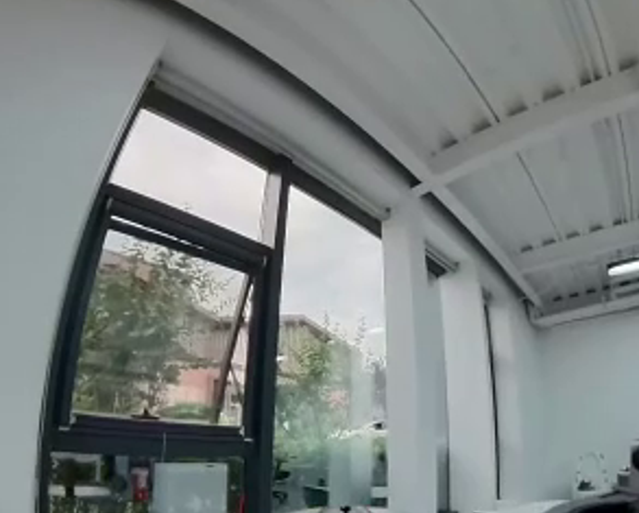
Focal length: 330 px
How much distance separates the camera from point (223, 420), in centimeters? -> About 119.1 cm
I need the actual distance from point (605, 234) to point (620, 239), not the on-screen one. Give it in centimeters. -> About 16.6 cm
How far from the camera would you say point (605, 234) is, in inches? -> About 110.7 in
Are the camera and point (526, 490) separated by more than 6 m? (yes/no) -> No
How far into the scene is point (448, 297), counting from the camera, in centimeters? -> About 288.3 cm
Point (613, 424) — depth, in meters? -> About 2.729 m
